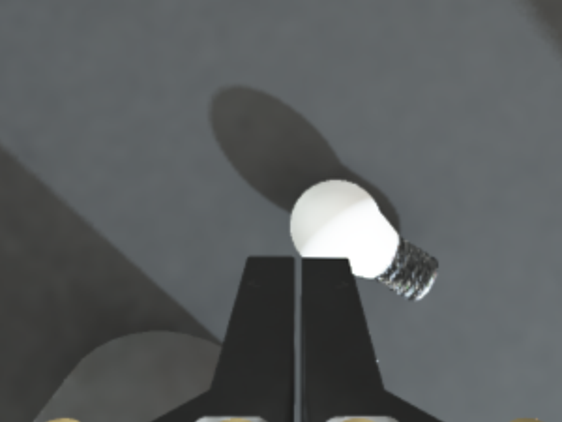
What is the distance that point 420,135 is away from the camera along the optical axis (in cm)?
17.2

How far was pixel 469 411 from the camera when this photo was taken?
0.201 m

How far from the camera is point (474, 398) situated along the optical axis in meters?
0.199

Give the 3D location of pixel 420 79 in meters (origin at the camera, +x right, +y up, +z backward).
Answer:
(0.031, 0.029, -0.167)

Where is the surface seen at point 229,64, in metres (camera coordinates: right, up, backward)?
(-0.011, 0.032, -0.168)

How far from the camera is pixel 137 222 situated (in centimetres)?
18.4

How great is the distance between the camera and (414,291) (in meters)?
0.170

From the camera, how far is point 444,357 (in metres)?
0.194

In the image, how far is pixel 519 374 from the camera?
0.195 meters

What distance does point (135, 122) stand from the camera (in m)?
0.174

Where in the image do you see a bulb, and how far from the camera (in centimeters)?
(360, 237), 16.1 centimeters
